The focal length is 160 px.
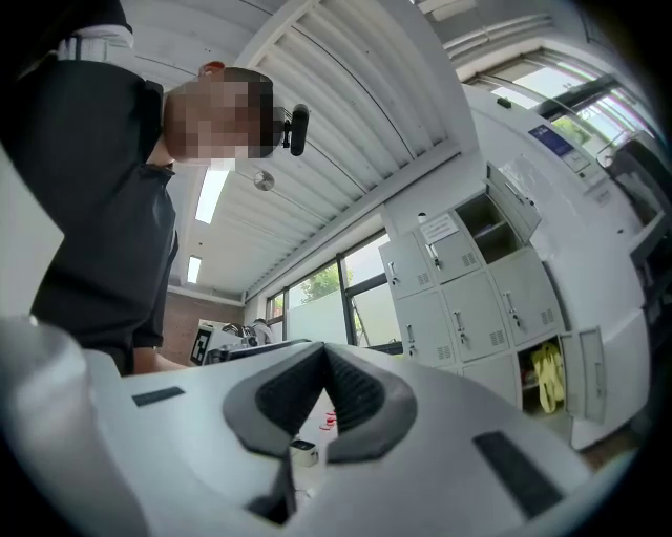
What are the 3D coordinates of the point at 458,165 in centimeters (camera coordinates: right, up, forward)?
(135.4, 108.9, 123.8)

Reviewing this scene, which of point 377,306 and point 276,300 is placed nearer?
point 377,306

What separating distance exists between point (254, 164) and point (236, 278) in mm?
2884

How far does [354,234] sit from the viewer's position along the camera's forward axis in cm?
216.9

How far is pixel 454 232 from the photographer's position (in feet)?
2.720

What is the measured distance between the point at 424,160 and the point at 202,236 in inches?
128.78

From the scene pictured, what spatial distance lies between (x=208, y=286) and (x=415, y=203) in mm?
4910

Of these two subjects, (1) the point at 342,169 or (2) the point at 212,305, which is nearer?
(1) the point at 342,169

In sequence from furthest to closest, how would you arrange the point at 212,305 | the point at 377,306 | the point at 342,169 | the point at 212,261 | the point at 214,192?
the point at 212,305, the point at 212,261, the point at 377,306, the point at 342,169, the point at 214,192

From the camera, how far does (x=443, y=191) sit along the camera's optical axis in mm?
1336

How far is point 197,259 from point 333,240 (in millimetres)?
2173

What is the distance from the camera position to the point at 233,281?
361.3cm

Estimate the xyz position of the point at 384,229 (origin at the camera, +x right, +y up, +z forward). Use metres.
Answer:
(0.747, 0.532, 2.086)

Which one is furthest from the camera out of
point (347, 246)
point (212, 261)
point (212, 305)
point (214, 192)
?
point (212, 305)

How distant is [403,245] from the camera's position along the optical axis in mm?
1074

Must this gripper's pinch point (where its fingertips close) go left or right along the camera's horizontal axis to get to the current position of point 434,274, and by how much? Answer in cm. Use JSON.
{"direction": "right", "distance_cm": 64.3}

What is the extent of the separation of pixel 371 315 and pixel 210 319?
12.880ft

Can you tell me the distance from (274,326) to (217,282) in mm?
1867

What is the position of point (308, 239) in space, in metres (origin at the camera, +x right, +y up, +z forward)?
(-0.372, 0.471, 2.615)

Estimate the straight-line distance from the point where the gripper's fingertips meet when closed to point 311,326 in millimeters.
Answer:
2692

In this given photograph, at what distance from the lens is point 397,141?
4.404 feet

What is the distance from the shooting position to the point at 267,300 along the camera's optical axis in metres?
3.977

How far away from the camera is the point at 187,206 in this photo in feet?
4.997

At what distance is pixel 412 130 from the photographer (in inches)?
48.34

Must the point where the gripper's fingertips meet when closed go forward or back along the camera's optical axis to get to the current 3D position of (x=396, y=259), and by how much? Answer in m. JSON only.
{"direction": "forward", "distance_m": 0.983}

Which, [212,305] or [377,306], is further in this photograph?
[212,305]

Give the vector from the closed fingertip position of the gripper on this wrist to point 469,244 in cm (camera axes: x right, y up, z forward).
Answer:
(82.0, 18.7, 64.2)
